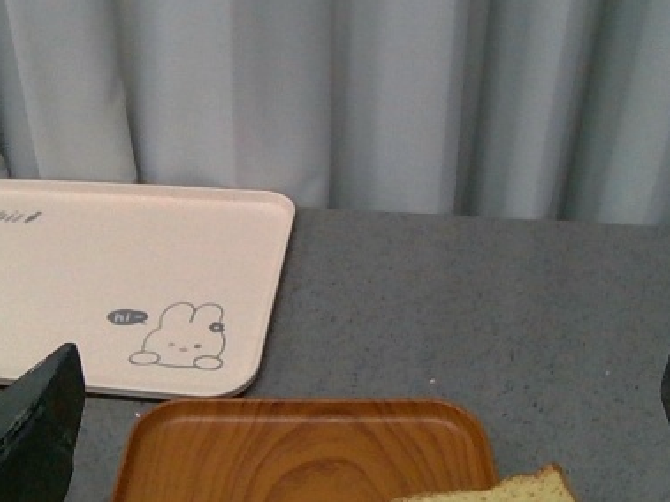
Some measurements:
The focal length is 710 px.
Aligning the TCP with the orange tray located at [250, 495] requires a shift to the left.
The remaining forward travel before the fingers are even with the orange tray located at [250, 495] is 19.3 centimeters.
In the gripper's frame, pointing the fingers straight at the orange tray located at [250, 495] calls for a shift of 3.8 centimeters to the left and 28.3 centimeters down.
